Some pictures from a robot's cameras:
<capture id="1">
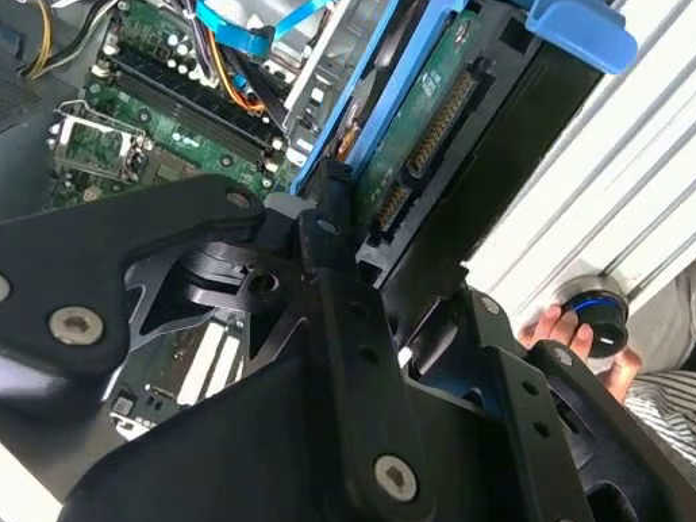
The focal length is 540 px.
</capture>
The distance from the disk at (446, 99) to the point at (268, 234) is 4.8 centimetres.
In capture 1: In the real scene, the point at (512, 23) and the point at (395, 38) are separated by 7.0 centimetres, point to point.
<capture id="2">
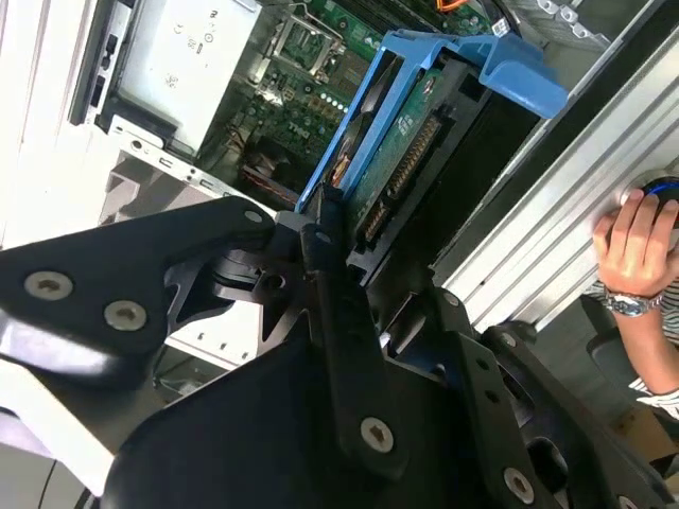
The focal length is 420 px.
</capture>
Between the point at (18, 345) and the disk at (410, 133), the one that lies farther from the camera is the disk at (410, 133).
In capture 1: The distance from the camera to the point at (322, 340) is 8.2 centimetres.
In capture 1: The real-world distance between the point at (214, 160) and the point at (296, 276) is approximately 37.1 centimetres.
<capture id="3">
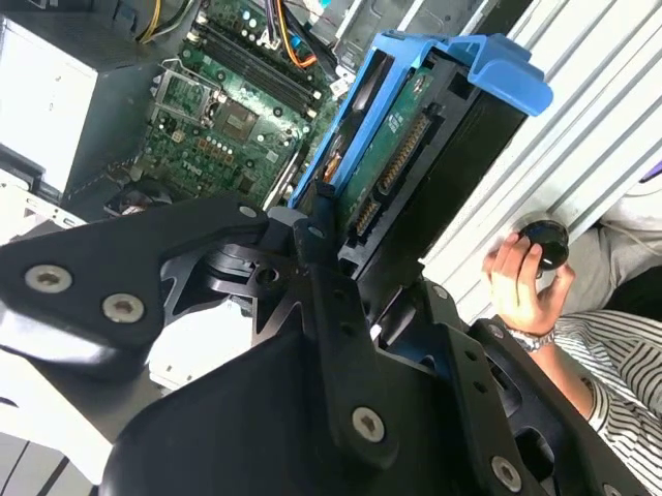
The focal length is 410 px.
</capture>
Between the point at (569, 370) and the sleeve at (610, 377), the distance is 18.5 centimetres.
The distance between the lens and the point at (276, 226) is 11.7 centimetres.
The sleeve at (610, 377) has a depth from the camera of 76.7 centimetres.
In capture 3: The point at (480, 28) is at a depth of 28.6 centimetres.
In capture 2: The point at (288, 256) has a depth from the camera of 11.8 centimetres.
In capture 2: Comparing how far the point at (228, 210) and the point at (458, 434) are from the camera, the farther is the point at (228, 210).
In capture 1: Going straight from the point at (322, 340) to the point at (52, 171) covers 47.3 centimetres.
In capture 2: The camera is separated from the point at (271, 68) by 45.3 centimetres.
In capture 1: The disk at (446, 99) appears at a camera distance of 11.3 centimetres.
